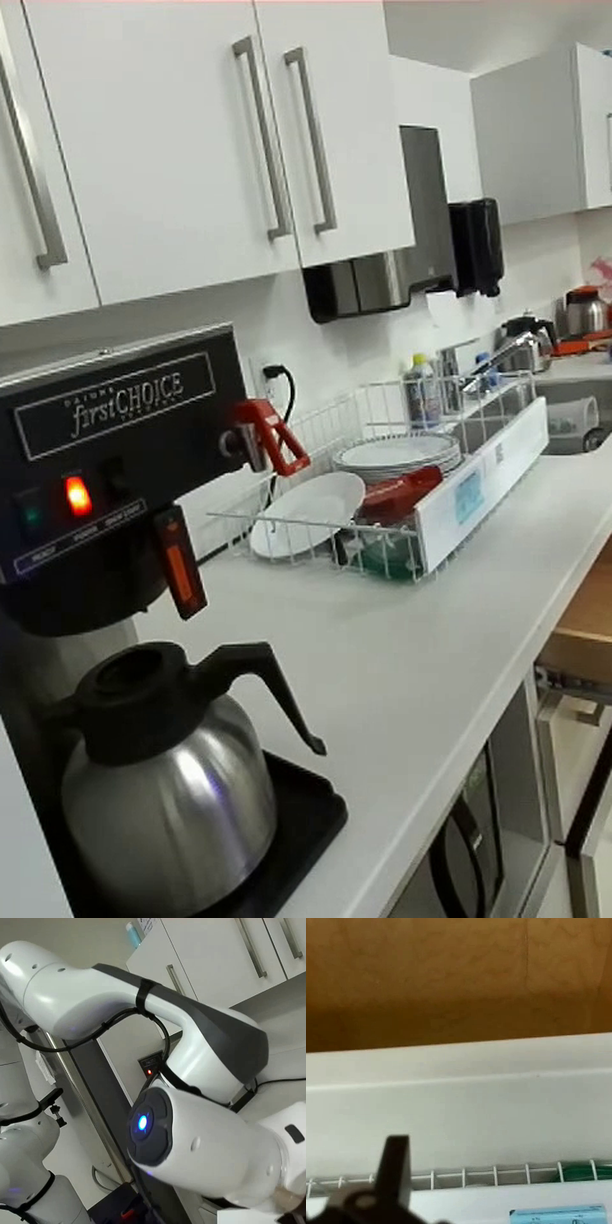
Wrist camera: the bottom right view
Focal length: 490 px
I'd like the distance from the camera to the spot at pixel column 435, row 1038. Approximately 60.2 centimetres.
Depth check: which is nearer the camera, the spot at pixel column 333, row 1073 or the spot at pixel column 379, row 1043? The spot at pixel column 333, row 1073.
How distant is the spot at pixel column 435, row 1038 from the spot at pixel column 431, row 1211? Approximately 21.3 centimetres.
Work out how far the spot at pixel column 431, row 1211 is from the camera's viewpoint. Approximately 50.2 centimetres.
